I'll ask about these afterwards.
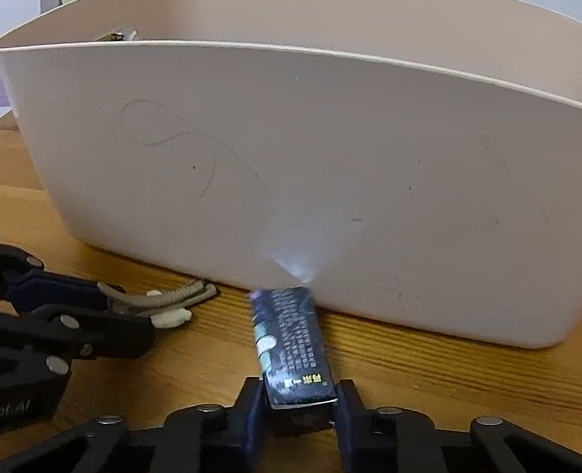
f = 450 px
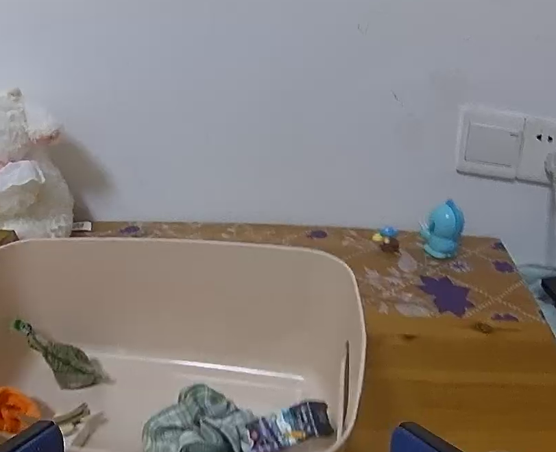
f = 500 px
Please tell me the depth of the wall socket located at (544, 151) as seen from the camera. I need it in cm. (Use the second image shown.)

61.2 cm

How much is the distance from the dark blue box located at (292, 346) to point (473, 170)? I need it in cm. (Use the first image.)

7.6 cm

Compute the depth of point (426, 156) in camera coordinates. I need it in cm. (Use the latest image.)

63.4 cm

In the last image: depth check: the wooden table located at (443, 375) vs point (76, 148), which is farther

point (76, 148)

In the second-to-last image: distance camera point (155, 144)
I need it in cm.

14.7 cm

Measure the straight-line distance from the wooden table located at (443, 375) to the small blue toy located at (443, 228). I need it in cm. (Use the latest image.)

21.7 cm

